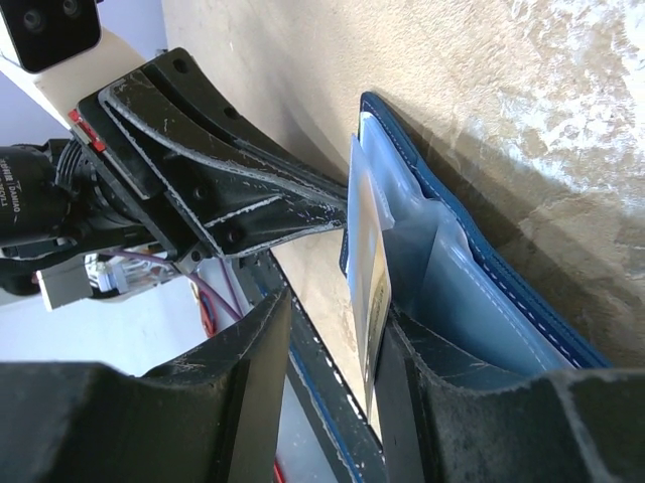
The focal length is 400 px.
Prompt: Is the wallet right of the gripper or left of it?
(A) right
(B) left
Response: (A)

